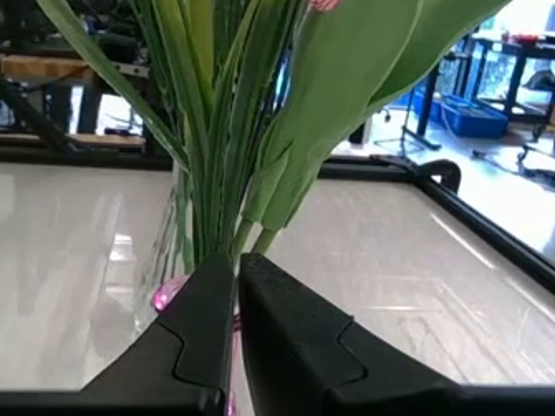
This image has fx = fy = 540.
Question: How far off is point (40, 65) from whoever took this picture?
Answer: It's about 171.9 cm away.

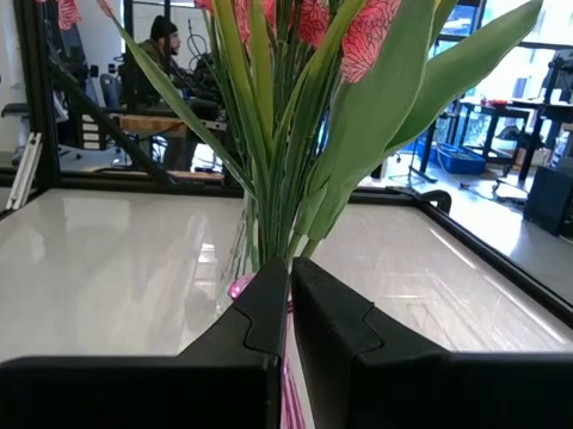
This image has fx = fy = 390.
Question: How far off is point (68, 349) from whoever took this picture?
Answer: It's about 33.7 cm away.

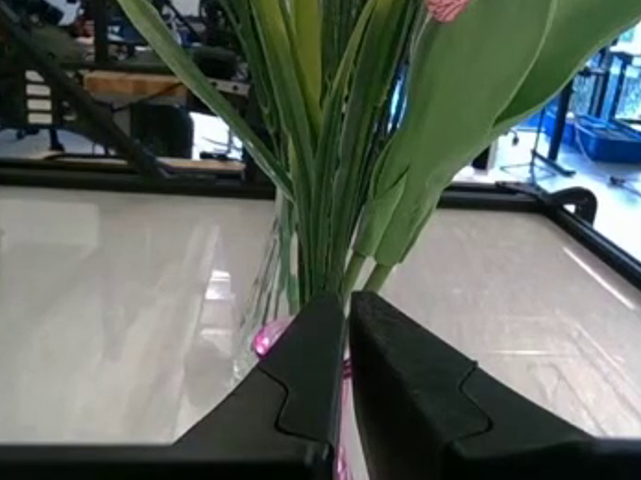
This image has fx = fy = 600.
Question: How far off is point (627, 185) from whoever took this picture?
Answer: It's about 430.7 cm away.

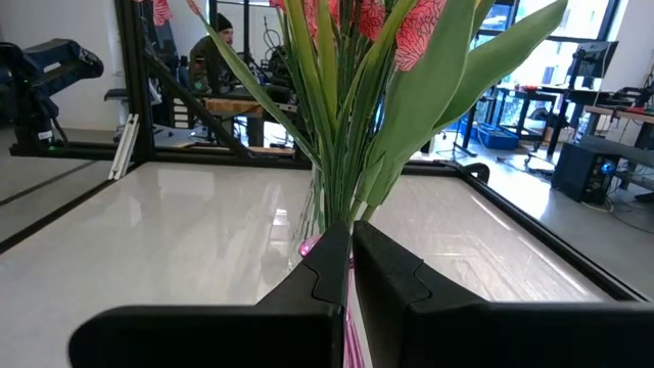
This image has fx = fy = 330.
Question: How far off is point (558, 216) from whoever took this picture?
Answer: It's about 282.9 cm away.

